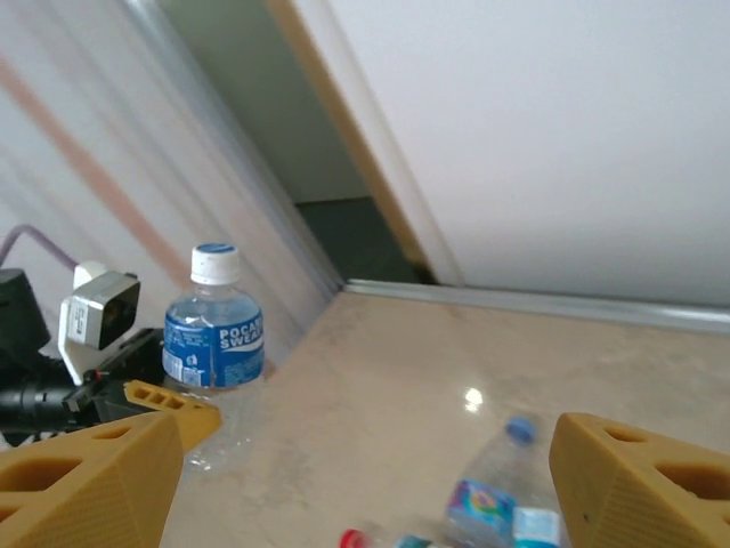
Query: How wide do my fingers need to spread to hold the white cap seen at (217,263)?
Result: ~2.9 cm
Query: Distance of the blue-labelled bottle seen at (213,324) from the lens?
Result: ~28.6 cm
Query: Distance between the white cap seen at (217,263) and the blue-labelled bottle seen at (213,324) please
Result: ~3.9 cm
